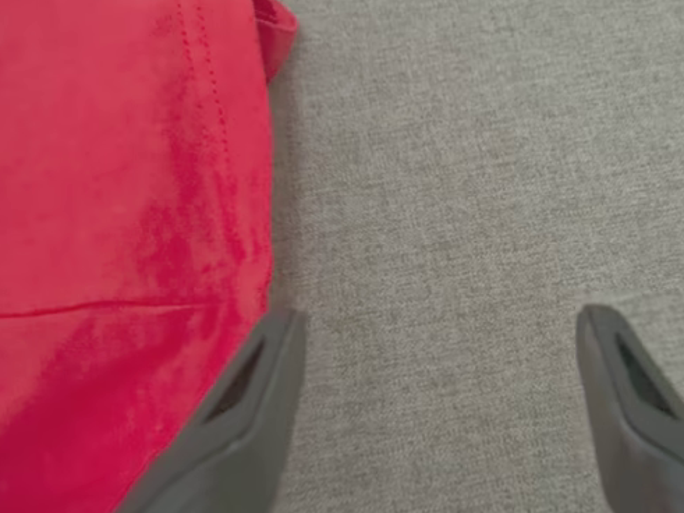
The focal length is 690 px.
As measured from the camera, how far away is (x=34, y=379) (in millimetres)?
159

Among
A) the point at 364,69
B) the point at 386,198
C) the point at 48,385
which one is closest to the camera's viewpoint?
the point at 48,385

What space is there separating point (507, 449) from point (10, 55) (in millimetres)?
153

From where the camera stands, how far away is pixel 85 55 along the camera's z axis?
0.179 metres

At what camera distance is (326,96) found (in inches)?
8.14

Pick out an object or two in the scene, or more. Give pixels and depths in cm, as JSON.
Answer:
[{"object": "red hem", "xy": [227, 103], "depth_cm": 17.2}]

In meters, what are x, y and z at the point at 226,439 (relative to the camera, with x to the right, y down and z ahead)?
(-0.014, 0.022, 0.085)

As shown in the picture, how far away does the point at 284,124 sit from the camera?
8.08 inches

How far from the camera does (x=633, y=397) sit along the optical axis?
0.083 meters

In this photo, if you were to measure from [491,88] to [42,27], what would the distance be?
0.116 metres

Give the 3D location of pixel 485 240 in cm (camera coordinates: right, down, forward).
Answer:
(3.8, -0.5, 17.8)

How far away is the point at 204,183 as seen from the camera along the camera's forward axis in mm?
168

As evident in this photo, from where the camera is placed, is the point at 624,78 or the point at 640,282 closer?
the point at 640,282

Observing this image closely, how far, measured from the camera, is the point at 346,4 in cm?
22.2

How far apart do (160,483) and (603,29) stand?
0.184m

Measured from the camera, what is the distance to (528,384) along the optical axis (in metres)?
0.161

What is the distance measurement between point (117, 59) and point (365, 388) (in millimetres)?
98

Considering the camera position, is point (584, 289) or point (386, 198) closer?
point (584, 289)
